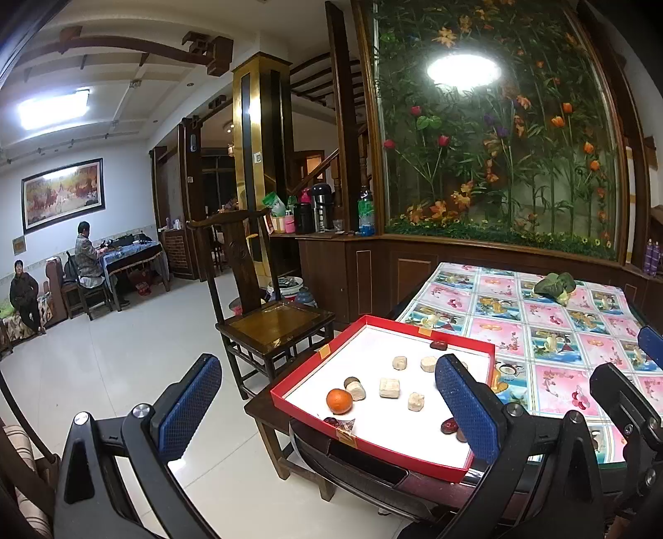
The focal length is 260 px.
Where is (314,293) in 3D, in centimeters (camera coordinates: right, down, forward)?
(-11.4, 10.1, 200.3)

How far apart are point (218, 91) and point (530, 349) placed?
3.496 m

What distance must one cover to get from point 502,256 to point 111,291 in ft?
13.509

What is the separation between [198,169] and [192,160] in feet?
0.556

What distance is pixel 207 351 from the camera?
1.764m

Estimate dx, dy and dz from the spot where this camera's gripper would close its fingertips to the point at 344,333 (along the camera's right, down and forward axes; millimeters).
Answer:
(27, 59, 319)

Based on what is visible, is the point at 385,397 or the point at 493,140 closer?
the point at 385,397

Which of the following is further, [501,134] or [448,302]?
[501,134]

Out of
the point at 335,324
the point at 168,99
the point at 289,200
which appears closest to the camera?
the point at 335,324

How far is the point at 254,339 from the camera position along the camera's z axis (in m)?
1.013

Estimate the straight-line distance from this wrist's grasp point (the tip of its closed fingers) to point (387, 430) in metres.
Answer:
0.210

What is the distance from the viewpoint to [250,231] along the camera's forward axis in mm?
2310

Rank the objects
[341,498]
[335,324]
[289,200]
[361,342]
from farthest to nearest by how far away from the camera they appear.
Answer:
[289,200] > [335,324] > [341,498] > [361,342]

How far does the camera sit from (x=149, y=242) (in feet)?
10.115

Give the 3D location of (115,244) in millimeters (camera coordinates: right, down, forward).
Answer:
(-3191, -544, 2807)

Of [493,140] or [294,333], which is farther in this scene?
[493,140]

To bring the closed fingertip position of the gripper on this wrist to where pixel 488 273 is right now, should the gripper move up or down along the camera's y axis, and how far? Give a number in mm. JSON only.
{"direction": "up", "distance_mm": 62}

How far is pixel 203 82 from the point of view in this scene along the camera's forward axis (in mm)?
2301

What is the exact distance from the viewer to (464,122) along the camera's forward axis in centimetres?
121.5

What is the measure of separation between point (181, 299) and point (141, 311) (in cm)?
58.6

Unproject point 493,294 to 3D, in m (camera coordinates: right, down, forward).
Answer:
(0.481, 0.040, 0.635)

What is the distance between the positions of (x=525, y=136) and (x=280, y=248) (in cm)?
217.0

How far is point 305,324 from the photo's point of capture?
112.4 centimetres

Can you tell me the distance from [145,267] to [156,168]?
2.036 meters

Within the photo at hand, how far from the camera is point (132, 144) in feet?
10.946

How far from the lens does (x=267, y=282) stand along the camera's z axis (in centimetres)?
228.8

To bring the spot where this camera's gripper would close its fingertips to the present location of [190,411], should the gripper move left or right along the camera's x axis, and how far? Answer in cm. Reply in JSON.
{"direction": "left", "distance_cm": 5.1}
